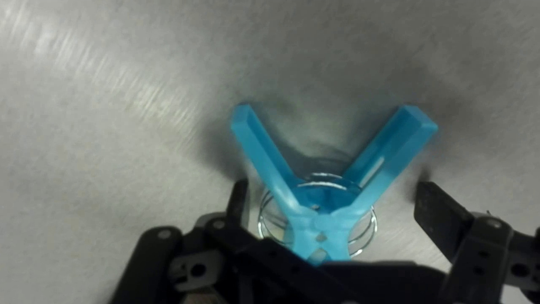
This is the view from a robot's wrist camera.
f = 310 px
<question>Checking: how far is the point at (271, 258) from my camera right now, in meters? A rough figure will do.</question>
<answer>approx. 0.09 m</answer>
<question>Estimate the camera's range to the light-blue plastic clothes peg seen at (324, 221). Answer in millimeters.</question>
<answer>approx. 136 mm</answer>
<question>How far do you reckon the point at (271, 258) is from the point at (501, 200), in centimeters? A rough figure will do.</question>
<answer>approx. 13 cm</answer>
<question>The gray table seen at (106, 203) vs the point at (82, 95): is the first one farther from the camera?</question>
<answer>yes</answer>
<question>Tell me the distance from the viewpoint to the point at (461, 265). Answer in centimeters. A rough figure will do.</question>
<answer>approx. 9 cm</answer>
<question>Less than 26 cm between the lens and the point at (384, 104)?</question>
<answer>yes</answer>
